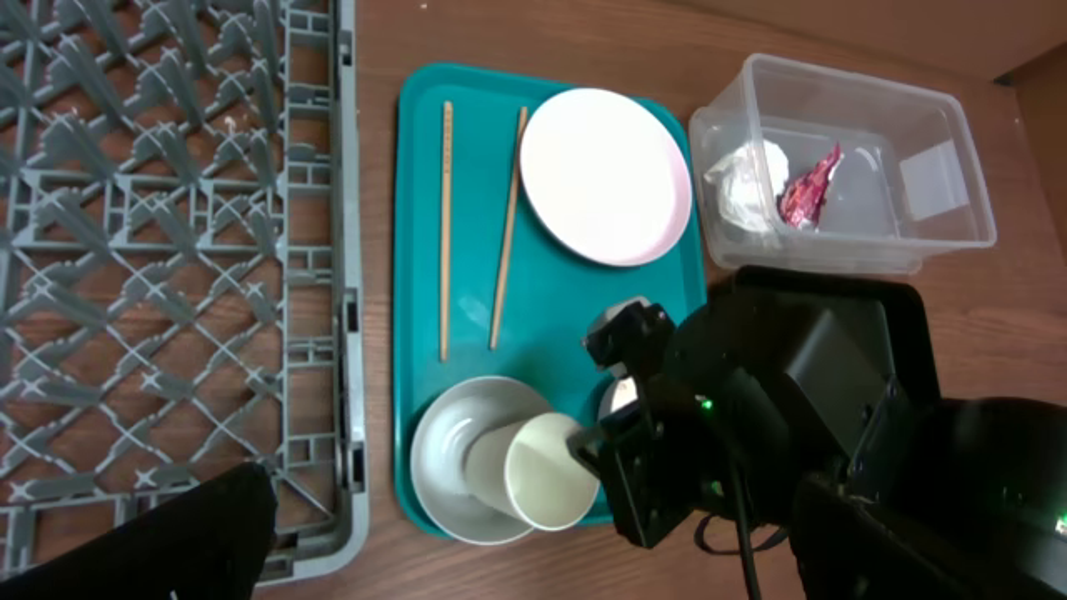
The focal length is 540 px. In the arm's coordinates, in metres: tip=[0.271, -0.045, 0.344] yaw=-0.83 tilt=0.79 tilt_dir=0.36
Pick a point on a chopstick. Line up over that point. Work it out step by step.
Chopstick: pixel (512, 194)
Spot straight below the gripper: (367, 457)
Offset right in the picture ≈ 0.108 m
Offset up in the picture ≈ 0.237 m
Picture right, in the arm's axes = (cos(yaw), sin(yaw)) = (cos(-0.83), sin(-0.83)) = (0.675, -0.738)
Picture up, in the arm's axes = (-sin(yaw), cos(yaw)) = (0.738, 0.675)
Move = offset right × picture right + offset up × picture up = 0.108 × (0.675, -0.738) + 0.237 × (0.738, 0.675) = (0.248, 0.080) m
Target = tip + move = (0.271, -0.045) + (0.248, 0.080) = (0.519, 0.035) m
Length of the move = √(0.248² + 0.080²) = 0.261 m
Lined up before moving (within 0.02 m)? 0.261 ≥ 0.02, so no
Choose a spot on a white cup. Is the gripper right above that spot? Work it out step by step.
White cup: pixel (524, 475)
Spot straight below the gripper: (367, 457)
Offset right in the picture ≈ 0.095 m
Offset up in the picture ≈ -0.009 m
Picture right, in the arm's axes = (cos(yaw), sin(yaw)) = (cos(-0.83), sin(-0.83)) = (0.675, -0.738)
Picture up, in the arm's axes = (-sin(yaw), cos(yaw)) = (0.738, 0.675)
Move = offset right × picture right + offset up × picture up = 0.095 × (0.675, -0.738) + (-0.009) × (0.738, 0.675) = (0.057, -0.076) m
Target = tip + move = (0.271, -0.045) + (0.057, -0.076) = (0.328, -0.121) m
Length of the move = √(0.057² + (-0.076)²) = 0.095 m
Lined up (within 0.02 m)? 0.095 ≥ 0.02, so no
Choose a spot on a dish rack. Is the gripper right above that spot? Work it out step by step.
Dish rack: pixel (184, 342)
Spot straight below the gripper: (367, 457)
Offset right in the picture ≈ -0.133 m
Offset up in the picture ≈ 0.077 m
Picture right, in the arm's axes = (cos(yaw), sin(yaw)) = (cos(-0.83), sin(-0.83)) = (0.675, -0.738)
Picture up, in the arm's axes = (-sin(yaw), cos(yaw)) = (0.738, 0.675)
Move = offset right × picture right + offset up × picture up = -0.133 × (0.675, -0.738) + 0.077 × (0.738, 0.675) = (-0.033, 0.150) m
Target = tip + move = (0.271, -0.045) + (-0.033, 0.150) = (0.238, 0.105) m
Length of the move = √((-0.033)² + 0.150²) = 0.154 m
Lined up (within 0.02 m)? 0.154 ≥ 0.02, so no
